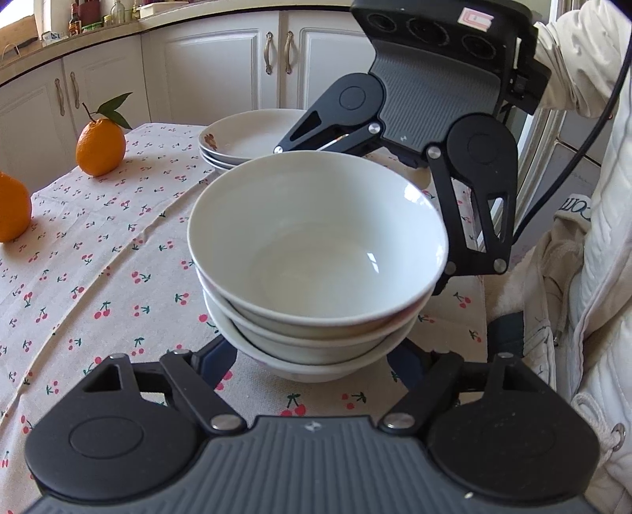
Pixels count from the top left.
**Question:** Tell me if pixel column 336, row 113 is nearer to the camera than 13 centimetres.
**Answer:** no

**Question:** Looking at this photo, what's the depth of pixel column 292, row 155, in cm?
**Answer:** 15.3 centimetres

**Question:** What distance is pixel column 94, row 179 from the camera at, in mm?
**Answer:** 318 millimetres

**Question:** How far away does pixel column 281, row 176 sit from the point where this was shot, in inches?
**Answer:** 6.1 inches

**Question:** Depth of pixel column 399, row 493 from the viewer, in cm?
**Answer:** 3.6 centimetres

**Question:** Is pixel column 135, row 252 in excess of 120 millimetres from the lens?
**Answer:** yes

